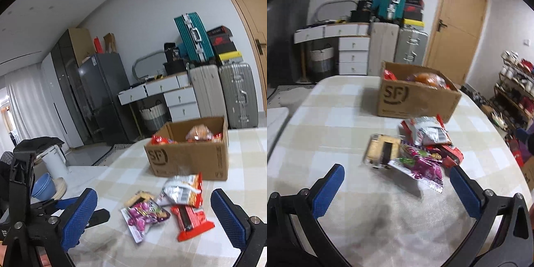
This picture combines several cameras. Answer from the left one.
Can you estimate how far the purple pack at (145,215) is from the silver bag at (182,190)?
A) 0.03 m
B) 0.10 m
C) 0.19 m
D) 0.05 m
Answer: B
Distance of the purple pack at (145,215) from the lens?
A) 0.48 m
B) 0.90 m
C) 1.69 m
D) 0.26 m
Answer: D
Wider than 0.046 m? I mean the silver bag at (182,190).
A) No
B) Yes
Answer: B
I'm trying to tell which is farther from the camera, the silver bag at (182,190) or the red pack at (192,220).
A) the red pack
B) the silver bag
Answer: B
